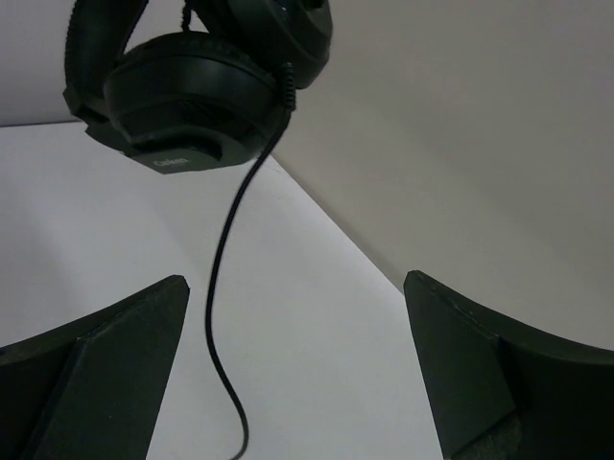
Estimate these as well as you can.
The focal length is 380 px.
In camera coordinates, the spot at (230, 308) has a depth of 52.6 centimeters.
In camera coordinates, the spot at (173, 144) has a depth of 17.6 centimeters.
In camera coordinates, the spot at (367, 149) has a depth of 66.7 centimeters.
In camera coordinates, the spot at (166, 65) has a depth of 15.3 centimeters.
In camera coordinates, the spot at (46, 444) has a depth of 7.1 centimeters.
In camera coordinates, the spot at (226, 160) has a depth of 19.0 centimeters.
